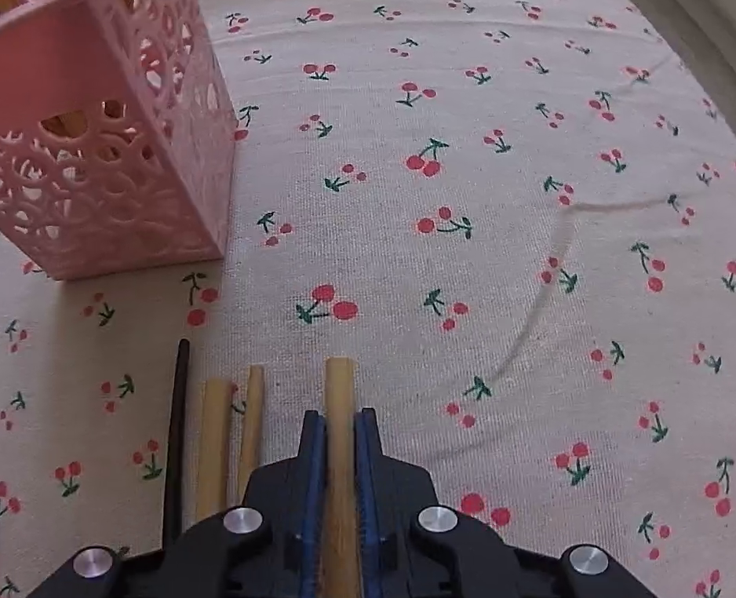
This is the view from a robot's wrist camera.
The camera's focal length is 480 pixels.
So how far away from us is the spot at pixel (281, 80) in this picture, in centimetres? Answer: 18.7
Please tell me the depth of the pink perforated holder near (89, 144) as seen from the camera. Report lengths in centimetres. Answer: 9.6
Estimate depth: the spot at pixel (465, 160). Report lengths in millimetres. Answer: 164
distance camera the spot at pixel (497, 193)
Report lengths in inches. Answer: 6.2
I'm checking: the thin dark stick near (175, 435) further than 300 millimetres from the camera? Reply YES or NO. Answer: NO
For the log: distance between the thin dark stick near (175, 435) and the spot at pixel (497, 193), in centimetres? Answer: 12.7
